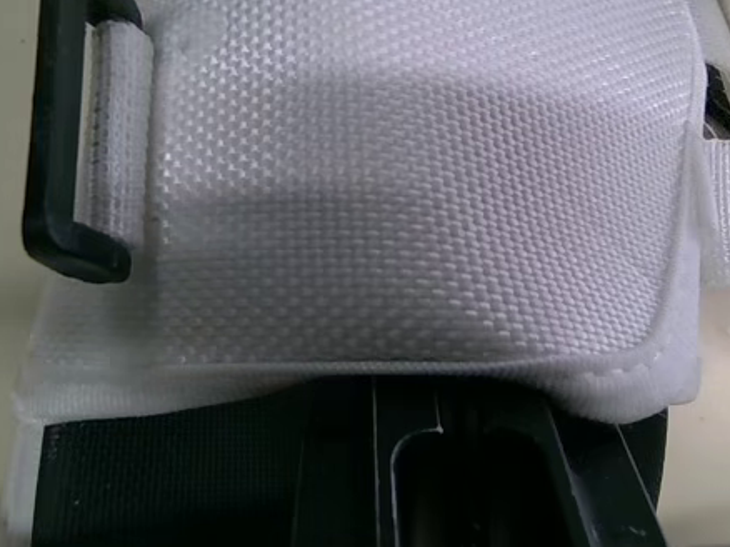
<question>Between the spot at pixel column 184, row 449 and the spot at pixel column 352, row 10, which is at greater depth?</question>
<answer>the spot at pixel column 184, row 449</answer>
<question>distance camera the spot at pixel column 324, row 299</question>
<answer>roughly 6.7 cm</answer>
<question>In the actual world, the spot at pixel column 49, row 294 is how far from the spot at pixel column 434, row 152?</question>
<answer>roughly 4.9 cm</answer>
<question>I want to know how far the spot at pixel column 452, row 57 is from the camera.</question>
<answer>roughly 7.2 cm</answer>
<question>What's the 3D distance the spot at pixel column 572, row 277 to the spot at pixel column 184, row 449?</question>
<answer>roughly 5.6 cm</answer>
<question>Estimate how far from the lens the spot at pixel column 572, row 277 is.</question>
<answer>roughly 7.1 cm</answer>
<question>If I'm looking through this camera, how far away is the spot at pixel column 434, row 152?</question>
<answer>roughly 6.8 cm</answer>
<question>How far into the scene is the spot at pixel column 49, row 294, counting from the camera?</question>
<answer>roughly 7.9 cm</answer>
